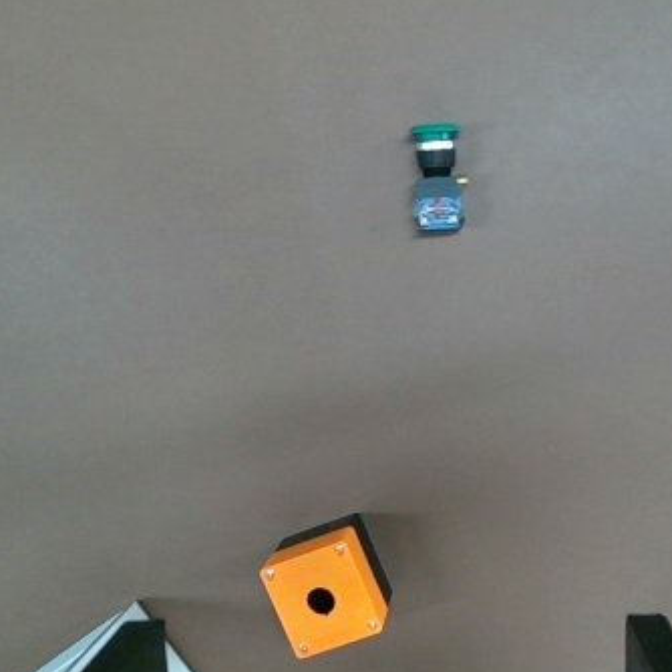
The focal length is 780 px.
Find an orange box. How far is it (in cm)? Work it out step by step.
Position in the image: (326, 584)
Edges: (274, 609), (380, 567)
Span in the image = sqrt((380 - 274)^2 + (609 - 567)^2) = 114 px
Actual span ≈ 8.8 cm
Depth = focal length * actual span / span in the image = 780 * 8.8 / 114 = 60.2 cm
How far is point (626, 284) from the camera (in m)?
0.60
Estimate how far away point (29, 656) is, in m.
0.69
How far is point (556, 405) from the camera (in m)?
0.62
